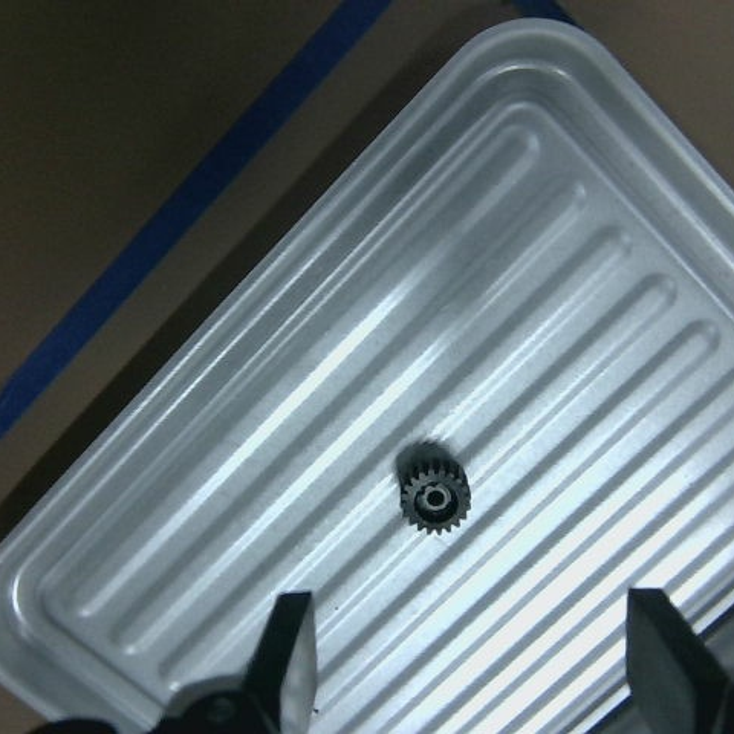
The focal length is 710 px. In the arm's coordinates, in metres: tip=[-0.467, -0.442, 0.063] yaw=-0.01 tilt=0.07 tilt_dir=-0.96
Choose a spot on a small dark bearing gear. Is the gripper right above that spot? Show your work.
Small dark bearing gear: pixel (431, 499)
Spot straight below the gripper: (447, 522)
Offset right in the picture ≈ -0.004 m
Offset up in the picture ≈ 0.006 m
Picture right, in the arm's axes = (cos(yaw), sin(yaw)) = (cos(-0.01), sin(-0.01)) = (1.000, -0.010)
Picture up, in the arm's axes = (-sin(yaw), cos(yaw)) = (0.010, 1.000)
Move = offset right × picture right + offset up × picture up = -0.004 × (1.000, -0.010) + 0.006 × (0.010, 1.000) = (-0.004, 0.006) m
New position = tip + move = (-0.467, -0.442) + (-0.004, 0.006) = (-0.471, -0.436) m
Length of the move = √((-0.004)² + 0.006²) = 0.007 m
Lined up (within 0.02 m)? 0.007 < 0.02, so yes
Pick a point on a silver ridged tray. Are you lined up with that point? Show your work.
Silver ridged tray: pixel (641, 231)
Spot straight below the gripper: (447, 522)
Offset right in the picture ≈ 0.060 m
Offset up in the picture ≈ 0.087 m
Picture right, in the arm's axes = (cos(yaw), sin(yaw)) = (cos(-0.01), sin(-0.01)) = (1.000, -0.010)
Picture up, in the arm's axes = (-sin(yaw), cos(yaw)) = (0.010, 1.000)
Move = offset right × picture right + offset up × picture up = 0.060 × (1.000, -0.010) + 0.087 × (0.010, 1.000) = (0.061, 0.086) m
New position = tip + move = (-0.467, -0.442) + (0.061, 0.086) = (-0.406, -0.356) m
Length of the move = √(0.061² + 0.086²) = 0.105 m
Lined up (within 0.02 m)? 0.105 ≥ 0.02, so no
